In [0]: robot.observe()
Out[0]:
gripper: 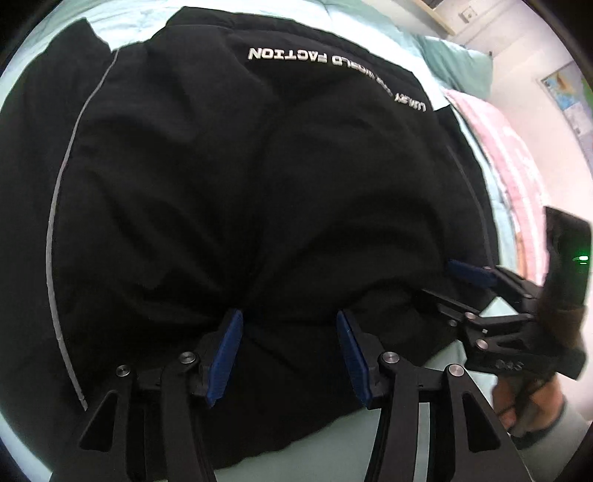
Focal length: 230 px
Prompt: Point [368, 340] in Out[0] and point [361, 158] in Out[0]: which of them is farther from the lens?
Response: Point [361, 158] in Out[0].

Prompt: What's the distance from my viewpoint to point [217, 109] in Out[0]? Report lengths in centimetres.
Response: 10.8cm.

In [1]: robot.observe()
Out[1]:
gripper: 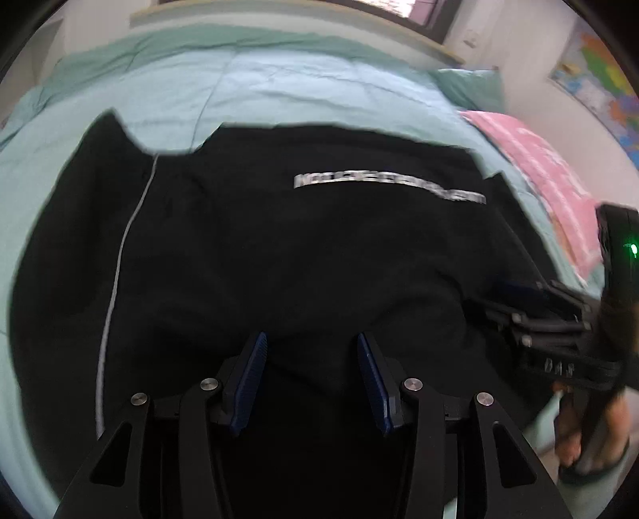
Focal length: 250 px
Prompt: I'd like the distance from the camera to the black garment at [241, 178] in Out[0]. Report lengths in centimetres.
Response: 12.1cm.

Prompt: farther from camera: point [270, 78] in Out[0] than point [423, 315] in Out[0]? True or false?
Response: False.

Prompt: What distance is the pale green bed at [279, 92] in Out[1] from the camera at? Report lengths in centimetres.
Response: 36.1cm.

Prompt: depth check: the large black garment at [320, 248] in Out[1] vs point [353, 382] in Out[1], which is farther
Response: The large black garment at [320, 248] in Out[1].

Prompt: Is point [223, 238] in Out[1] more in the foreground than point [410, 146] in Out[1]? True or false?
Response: True.

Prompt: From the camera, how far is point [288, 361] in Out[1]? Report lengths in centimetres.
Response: 11.0cm.

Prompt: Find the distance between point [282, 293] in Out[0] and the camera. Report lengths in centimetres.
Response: 12.9cm.

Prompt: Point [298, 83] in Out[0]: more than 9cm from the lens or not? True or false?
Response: True.

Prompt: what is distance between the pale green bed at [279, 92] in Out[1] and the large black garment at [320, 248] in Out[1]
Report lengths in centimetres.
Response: 39.9cm.

